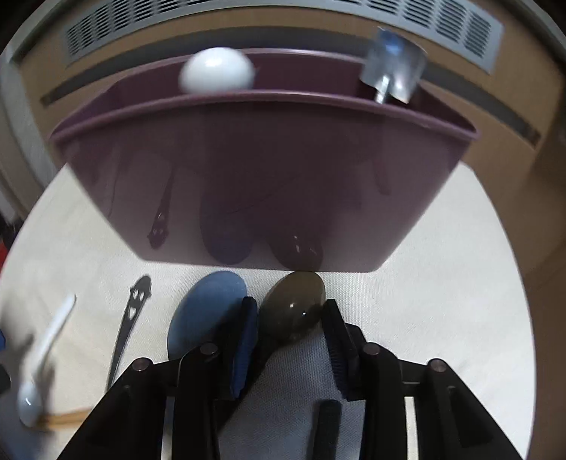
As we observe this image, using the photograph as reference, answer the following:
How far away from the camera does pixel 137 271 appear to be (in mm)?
130

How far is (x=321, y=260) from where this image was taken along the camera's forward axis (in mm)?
124

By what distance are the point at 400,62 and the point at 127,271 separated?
20.5cm

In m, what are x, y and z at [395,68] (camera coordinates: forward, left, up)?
(0.088, -0.057, 0.085)

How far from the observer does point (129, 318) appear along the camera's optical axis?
0.111 meters

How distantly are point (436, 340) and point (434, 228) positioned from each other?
9.4cm

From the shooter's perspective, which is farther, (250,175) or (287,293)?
(287,293)

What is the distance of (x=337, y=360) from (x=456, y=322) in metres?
0.103

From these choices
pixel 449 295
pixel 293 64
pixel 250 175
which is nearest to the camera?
pixel 250 175

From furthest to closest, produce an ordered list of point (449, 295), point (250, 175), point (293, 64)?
point (449, 295) → point (293, 64) → point (250, 175)

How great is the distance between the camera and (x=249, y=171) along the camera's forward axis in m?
0.076

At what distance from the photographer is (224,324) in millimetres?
100

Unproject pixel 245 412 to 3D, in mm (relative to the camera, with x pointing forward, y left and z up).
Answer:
(86, 19, -89)

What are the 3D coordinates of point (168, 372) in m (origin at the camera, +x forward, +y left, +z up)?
(0.065, 0.043, -0.051)

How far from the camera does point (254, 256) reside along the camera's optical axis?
12.3 cm

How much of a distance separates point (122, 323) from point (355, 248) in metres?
0.144

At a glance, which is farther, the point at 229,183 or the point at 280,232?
the point at 280,232

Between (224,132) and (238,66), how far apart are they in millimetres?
21

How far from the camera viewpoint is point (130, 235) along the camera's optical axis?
111 millimetres

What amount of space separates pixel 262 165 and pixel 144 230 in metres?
0.077

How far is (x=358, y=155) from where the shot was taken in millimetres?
68

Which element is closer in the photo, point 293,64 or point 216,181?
point 216,181

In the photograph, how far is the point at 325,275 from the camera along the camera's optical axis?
135 mm
